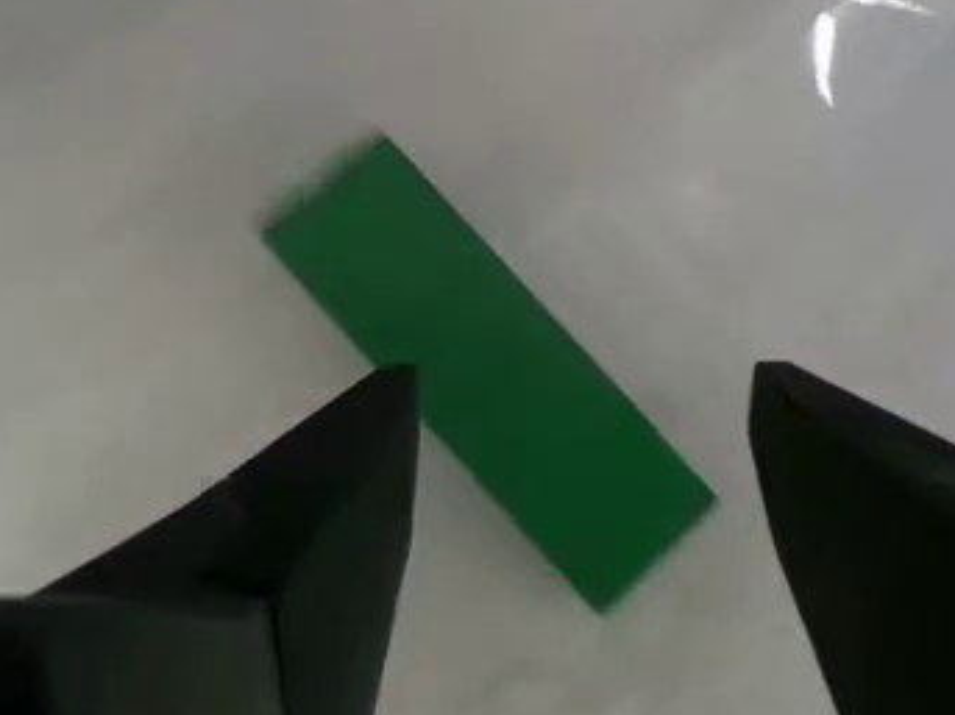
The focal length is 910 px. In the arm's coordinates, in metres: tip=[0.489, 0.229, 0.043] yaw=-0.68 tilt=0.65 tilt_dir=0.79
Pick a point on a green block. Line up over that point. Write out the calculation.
Green block: at (483, 410)
Where the gripper would land: (582, 426)
Offset right in the image ≈ -0.015 m
Offset up in the image ≈ 0.002 m
Image right, in the arm's axes = (cos(yaw), sin(yaw)) = (cos(-0.68), sin(-0.68)) = (0.778, -0.629)
Image up, in the arm's axes = (-sin(yaw), cos(yaw)) = (0.629, 0.778)
Move = offset right × image right + offset up × image up = -0.015 × (0.778, -0.629) + 0.002 × (0.629, 0.778) = (-0.010, 0.011) m
New position = tip + move = (0.489, 0.229) + (-0.010, 0.011) = (0.479, 0.240) m
Length of the move = √((-0.010)² + 0.011²) = 0.015 m
Lined up before moving (within 0.02 m)? 0.015 < 0.02, so yes
